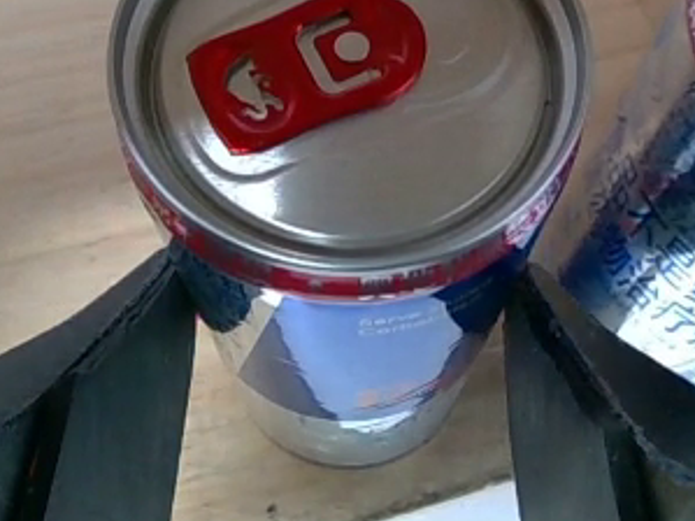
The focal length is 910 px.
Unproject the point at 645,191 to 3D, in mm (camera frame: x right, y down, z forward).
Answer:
(43, -10, 128)

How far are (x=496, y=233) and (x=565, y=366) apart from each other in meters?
0.02

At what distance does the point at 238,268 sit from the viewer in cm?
9.7

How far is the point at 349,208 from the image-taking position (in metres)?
0.10

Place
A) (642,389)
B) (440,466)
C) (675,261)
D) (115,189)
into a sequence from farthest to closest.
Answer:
(115,189) → (675,261) → (642,389) → (440,466)

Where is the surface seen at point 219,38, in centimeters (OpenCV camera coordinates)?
(-1.4, -2.4, 9.7)

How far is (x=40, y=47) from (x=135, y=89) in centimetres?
17.0

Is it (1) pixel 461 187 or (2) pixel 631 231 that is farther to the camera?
(2) pixel 631 231

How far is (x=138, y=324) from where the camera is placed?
0.12m

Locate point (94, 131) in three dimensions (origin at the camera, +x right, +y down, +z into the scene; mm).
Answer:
(-66, -34, 240)

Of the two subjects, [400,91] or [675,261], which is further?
[675,261]

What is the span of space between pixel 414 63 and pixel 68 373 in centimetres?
5.0

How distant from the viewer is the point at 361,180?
0.313 feet

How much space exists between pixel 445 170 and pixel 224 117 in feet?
0.08

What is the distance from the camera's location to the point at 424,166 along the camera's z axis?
0.10 meters

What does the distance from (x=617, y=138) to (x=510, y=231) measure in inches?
2.07

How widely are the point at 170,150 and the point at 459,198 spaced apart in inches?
1.21

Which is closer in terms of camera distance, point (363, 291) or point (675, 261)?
point (363, 291)

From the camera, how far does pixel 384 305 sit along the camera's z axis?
0.10m

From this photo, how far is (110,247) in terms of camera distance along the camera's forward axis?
22.9 centimetres

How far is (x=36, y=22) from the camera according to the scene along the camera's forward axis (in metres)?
0.25

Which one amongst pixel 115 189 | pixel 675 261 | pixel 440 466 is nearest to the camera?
pixel 440 466

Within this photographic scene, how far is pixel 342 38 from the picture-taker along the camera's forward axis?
9.7 centimetres
